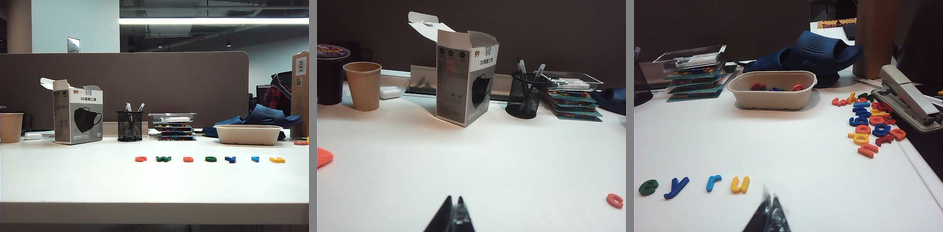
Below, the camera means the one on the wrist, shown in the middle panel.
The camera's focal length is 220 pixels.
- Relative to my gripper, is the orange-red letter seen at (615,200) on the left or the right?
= right
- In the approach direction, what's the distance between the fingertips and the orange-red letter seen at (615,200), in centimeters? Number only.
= 17.2
